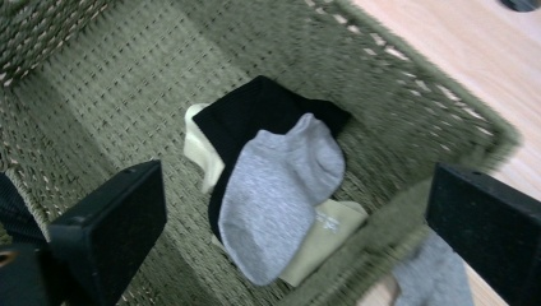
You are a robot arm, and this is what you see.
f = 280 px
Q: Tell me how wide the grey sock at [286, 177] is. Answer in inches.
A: 2.9 inches
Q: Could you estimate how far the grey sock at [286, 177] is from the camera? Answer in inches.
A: 8.5 inches
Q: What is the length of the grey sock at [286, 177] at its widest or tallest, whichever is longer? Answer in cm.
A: 13.1 centimetres
